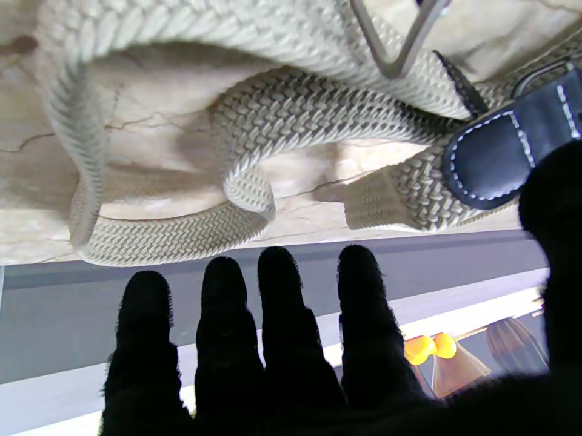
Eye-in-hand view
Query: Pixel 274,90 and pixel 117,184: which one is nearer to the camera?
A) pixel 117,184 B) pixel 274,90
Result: B) pixel 274,90
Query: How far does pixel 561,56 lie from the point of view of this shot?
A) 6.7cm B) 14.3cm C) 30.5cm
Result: B) 14.3cm
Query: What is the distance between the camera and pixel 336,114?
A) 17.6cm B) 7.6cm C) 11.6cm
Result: C) 11.6cm
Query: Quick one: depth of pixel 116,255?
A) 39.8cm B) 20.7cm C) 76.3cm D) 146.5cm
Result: B) 20.7cm
